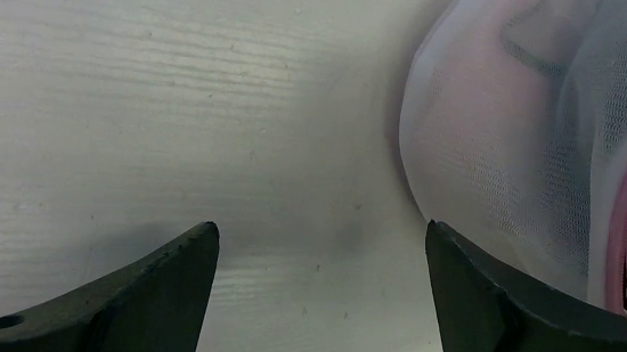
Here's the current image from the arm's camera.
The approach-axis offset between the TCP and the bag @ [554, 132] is 28 millimetres.
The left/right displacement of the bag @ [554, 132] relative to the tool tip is 79 millimetres to the right.
